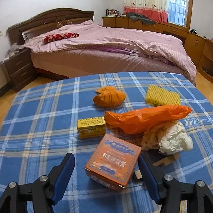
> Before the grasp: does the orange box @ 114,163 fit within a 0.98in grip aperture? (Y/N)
N
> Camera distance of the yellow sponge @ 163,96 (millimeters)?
228mm.
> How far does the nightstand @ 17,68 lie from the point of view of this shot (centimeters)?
It's roughly 108.3cm from the lens.
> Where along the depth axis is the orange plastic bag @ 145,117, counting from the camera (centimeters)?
It's about 13.8cm away.
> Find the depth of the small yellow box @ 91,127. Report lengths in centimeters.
Its depth is about 16.4cm.
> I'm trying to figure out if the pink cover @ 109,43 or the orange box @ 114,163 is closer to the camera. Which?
Closer: the orange box
